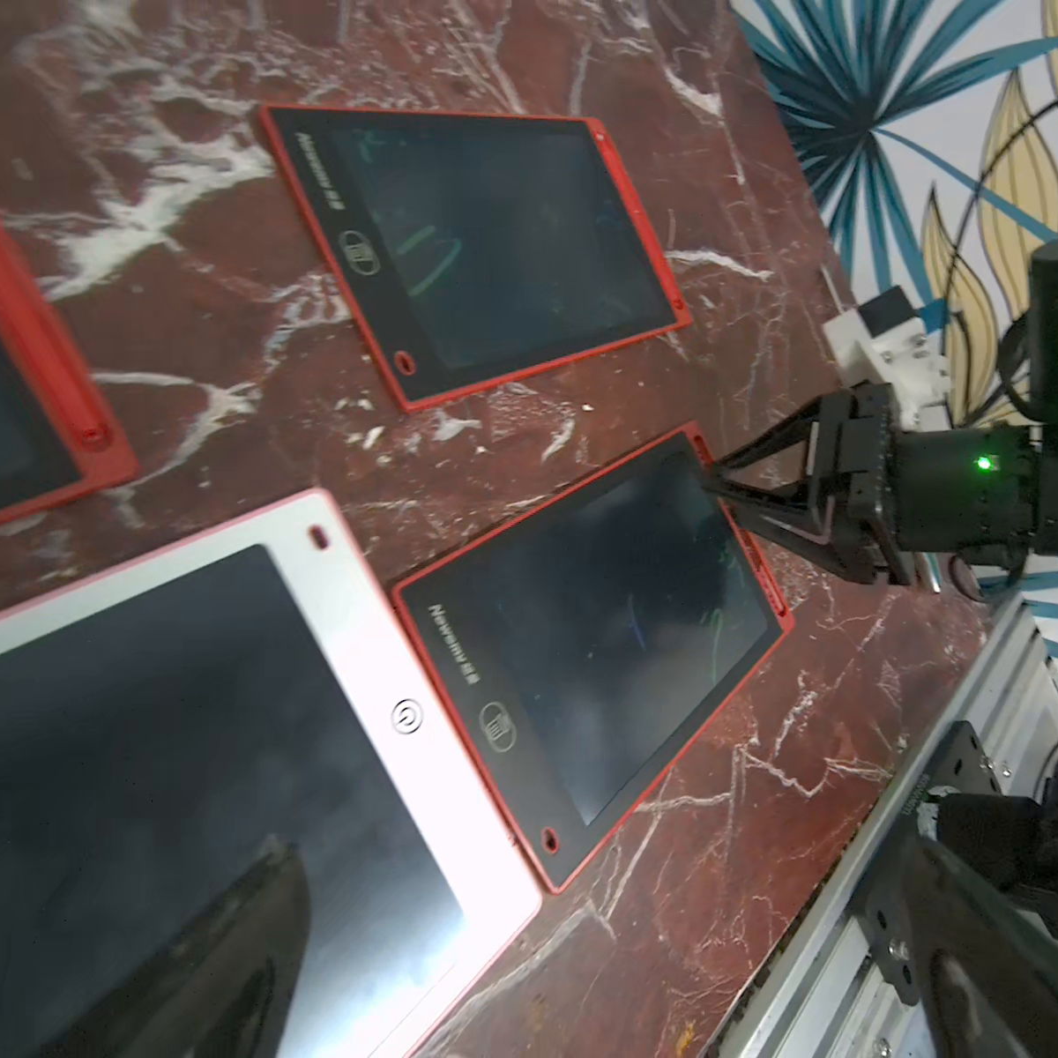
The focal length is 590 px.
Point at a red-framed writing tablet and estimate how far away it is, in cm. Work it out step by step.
Location: (608, 633)
Edges: (535, 508), (673, 760)
Size in pixels = √((673 - 535)² + (760 - 508)²) = 287 px
True size ≈ 14.2 cm
Distance = focal length · true size / size in pixels = 590 · 14.2 / 287 = 29.2 cm
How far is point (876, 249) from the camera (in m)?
0.611
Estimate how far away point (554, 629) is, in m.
0.288
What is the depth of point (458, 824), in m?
0.239
